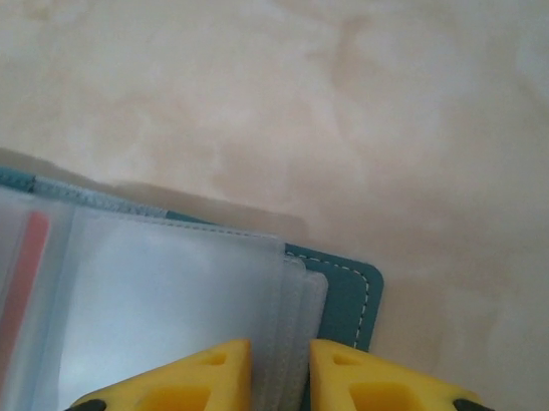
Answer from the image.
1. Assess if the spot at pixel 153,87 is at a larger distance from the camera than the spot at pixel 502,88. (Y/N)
Y
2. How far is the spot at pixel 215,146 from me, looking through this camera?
110 mm
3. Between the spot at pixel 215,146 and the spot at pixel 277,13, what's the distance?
41 mm
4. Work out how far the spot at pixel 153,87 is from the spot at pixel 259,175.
43 mm
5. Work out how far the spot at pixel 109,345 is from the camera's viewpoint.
103 mm
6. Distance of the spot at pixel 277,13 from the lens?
111 mm
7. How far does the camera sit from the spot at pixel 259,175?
106 mm
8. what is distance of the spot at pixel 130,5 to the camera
122 mm
